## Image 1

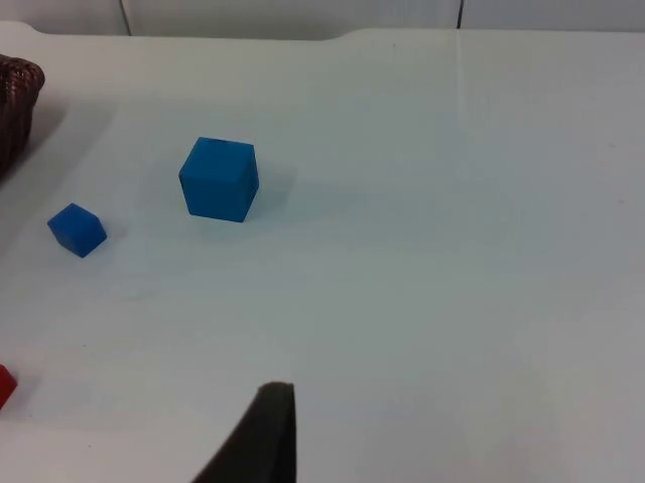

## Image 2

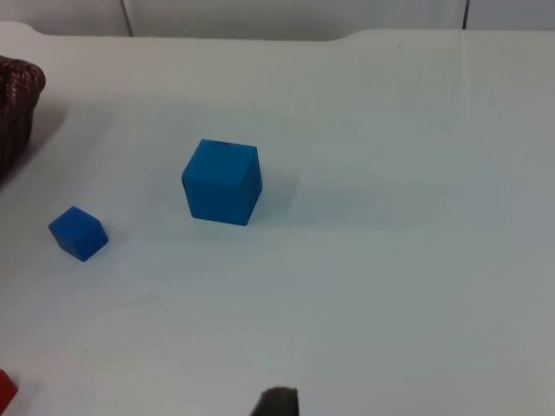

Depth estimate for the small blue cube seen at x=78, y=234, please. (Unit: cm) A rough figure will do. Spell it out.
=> Fifty centimetres
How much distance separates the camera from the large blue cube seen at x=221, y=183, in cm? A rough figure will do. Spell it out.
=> Fifty centimetres
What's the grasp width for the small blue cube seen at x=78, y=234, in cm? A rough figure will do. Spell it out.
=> Four centimetres
